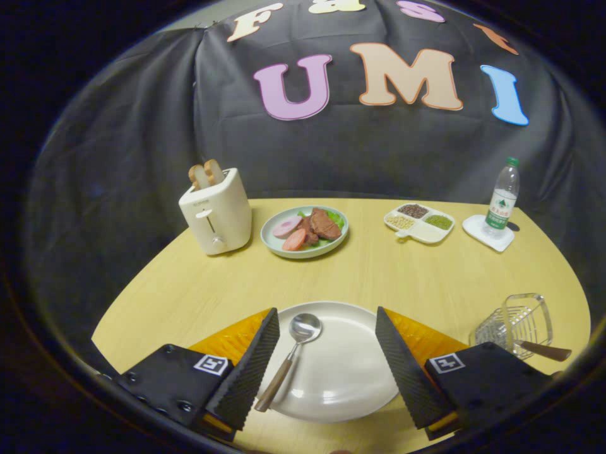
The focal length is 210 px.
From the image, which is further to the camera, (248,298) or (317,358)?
(248,298)

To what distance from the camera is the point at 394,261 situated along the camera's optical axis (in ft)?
1.218

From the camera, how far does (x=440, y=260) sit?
13.44 inches

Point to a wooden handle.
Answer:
[546,350]

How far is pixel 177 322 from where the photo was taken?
1.019 ft

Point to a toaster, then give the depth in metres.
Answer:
[216, 217], 0.432 metres

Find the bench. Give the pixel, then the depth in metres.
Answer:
[366, 277], 0.350 metres

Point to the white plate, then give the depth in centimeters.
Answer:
(341, 378), 18.8 centimeters

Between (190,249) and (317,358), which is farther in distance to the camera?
(190,249)

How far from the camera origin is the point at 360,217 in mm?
540

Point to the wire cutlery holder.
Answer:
[514,325]

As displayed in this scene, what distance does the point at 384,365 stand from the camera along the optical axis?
0.189 metres

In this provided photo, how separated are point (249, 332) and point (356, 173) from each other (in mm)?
677

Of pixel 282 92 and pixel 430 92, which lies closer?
pixel 430 92

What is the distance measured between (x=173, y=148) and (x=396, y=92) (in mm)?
900

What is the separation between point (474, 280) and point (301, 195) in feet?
2.206

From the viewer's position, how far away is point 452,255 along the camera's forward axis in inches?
13.51

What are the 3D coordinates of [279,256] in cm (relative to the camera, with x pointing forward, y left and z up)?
(44.5, 5.3, -7.3)

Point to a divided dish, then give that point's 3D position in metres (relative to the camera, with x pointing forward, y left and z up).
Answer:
(420, 222), at (0.450, -0.285, 0.014)

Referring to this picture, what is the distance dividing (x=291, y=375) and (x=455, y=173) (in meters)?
0.760

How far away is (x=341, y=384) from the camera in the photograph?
0.180 metres

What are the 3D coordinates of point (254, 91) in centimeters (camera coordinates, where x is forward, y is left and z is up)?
(59.5, 20.5, 57.5)

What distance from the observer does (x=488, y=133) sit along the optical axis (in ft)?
1.298
